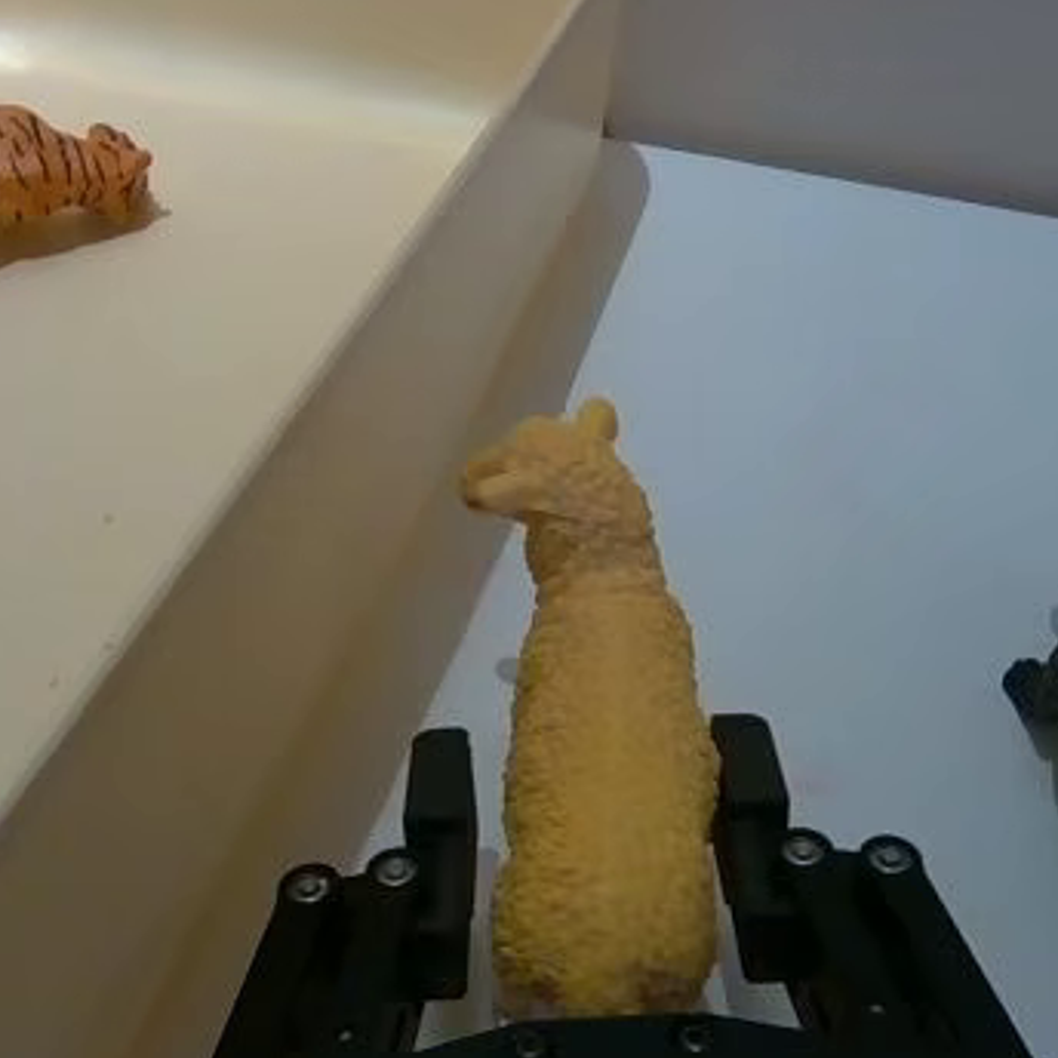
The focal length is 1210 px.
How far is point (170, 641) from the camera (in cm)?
13.5
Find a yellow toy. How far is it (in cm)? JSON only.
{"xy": [595, 635], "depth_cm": 16.9}
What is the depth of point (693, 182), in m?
0.357
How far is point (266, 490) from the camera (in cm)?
15.1
